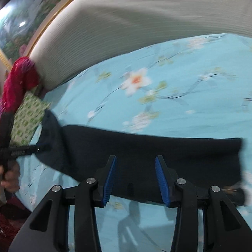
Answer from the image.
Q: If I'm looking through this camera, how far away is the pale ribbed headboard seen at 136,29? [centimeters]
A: About 30.8 cm.
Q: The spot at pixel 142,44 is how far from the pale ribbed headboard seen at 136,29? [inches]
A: About 2.5 in.
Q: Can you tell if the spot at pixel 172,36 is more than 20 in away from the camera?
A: No.
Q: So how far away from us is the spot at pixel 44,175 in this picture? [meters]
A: About 0.305 m.
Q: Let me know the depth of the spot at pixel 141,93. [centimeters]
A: About 30.2 cm.
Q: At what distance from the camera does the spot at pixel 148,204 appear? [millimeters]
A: About 164 mm.
